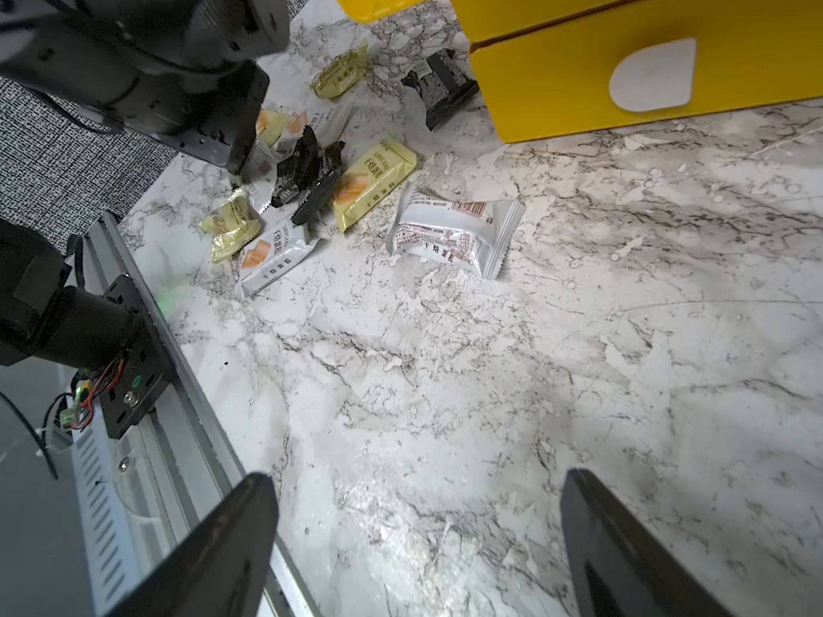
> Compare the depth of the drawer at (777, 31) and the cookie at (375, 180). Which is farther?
The cookie
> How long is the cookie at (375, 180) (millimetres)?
80 mm
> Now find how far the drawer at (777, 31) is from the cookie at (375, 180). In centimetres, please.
24.8 cm
